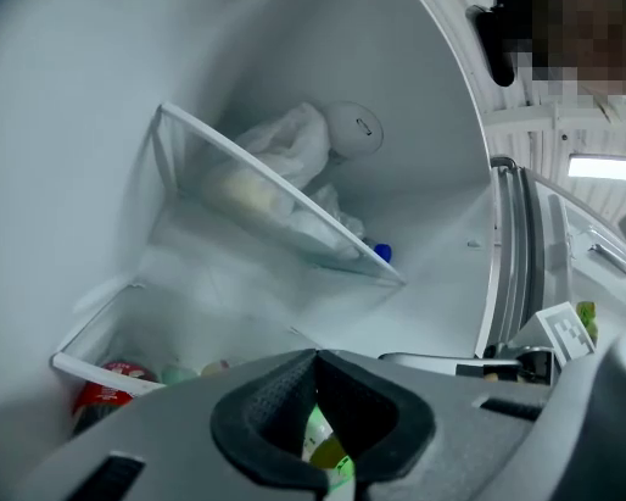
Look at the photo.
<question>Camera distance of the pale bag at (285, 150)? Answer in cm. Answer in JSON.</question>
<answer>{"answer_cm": 28.3}</answer>
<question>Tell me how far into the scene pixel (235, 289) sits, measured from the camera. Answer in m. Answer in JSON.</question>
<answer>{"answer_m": 0.421}</answer>
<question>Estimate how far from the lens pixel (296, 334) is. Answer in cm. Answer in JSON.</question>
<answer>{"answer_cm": 47.8}</answer>
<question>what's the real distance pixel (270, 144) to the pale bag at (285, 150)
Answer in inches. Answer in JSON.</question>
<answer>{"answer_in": 1.0}</answer>
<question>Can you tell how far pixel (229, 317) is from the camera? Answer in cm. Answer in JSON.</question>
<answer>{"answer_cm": 40.8}</answer>
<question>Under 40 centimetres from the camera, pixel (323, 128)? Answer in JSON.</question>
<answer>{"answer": true}</answer>
